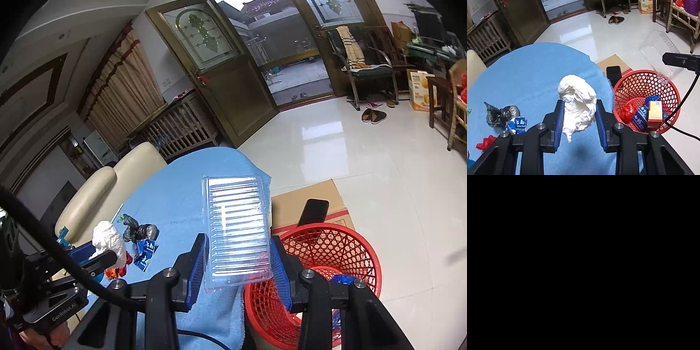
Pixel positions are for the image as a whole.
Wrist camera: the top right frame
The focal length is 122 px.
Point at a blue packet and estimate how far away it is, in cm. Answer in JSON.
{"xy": [517, 125], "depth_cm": 29.9}
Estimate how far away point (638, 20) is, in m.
1.723
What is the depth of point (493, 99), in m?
0.457
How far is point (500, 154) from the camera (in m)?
0.046
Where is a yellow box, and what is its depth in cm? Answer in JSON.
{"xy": [655, 113], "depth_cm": 30.3}
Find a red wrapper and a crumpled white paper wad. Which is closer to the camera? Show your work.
Red wrapper: at (627, 111), depth ≈ 38.4 cm
Crumpled white paper wad: at (577, 100), depth ≈ 11.6 cm
Depths: 11.6 < 38.4
Closer to the camera: crumpled white paper wad
